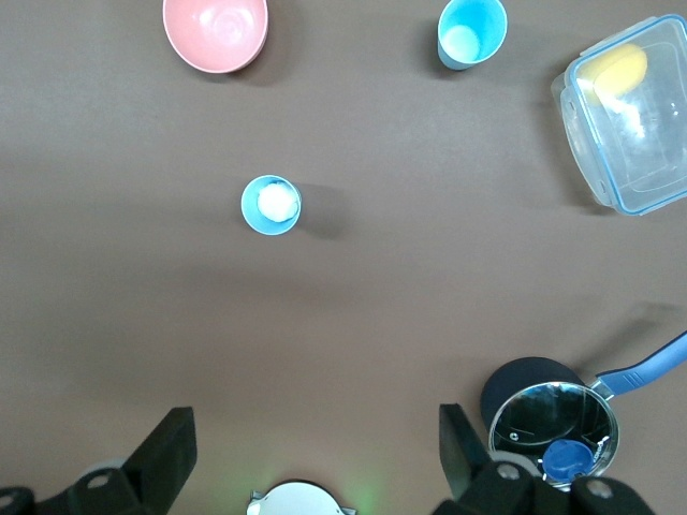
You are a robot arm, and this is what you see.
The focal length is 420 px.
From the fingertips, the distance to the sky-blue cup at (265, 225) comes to 17 in.
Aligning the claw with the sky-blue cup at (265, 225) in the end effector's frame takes 4 in to the left and 2 in up.
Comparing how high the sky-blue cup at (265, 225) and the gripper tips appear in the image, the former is higher.
